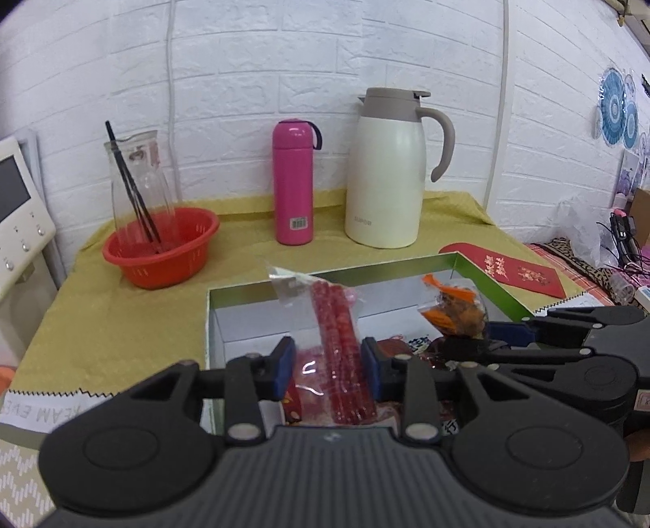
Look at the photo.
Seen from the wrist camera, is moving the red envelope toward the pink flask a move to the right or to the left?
left
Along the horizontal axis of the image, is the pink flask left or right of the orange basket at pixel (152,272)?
right
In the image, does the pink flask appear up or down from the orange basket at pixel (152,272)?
up
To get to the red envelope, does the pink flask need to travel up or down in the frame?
down
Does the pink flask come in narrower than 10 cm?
yes
